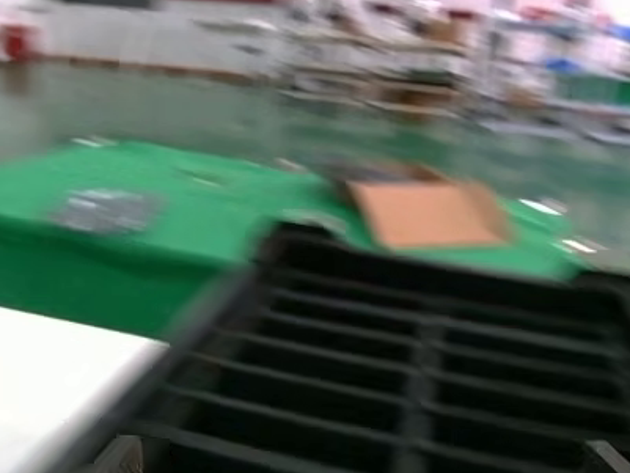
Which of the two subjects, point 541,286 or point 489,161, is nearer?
point 541,286

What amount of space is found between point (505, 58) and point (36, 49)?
535.8 centimetres

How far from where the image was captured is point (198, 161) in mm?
1516

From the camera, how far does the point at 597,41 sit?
18.560 feet

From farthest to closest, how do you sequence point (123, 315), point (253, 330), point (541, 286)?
point (123, 315), point (541, 286), point (253, 330)

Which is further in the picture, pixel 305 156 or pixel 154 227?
pixel 305 156

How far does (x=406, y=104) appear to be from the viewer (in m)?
6.140

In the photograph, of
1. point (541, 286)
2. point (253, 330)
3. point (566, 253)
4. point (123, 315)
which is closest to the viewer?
point (253, 330)

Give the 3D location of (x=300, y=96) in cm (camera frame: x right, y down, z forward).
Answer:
(-14.6, -146.3, 635.6)

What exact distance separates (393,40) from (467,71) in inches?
31.17

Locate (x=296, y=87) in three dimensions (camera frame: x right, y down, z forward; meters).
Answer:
(-0.196, -1.569, 6.382)

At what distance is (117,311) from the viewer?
1.035 meters

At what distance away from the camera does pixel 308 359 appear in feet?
1.454

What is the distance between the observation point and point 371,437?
36.3cm

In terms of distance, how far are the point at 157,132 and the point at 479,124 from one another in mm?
3135

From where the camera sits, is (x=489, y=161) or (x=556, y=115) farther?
(x=556, y=115)

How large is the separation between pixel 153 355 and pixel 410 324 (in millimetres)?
208

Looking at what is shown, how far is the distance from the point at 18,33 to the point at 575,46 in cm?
609.1

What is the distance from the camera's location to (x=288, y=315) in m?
0.523

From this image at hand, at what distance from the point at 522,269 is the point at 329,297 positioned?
1.973ft

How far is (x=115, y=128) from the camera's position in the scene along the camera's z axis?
16.066ft

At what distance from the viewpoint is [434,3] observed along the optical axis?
20.192ft

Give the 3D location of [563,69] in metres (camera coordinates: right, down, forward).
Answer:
(2.395, -1.606, 5.784)
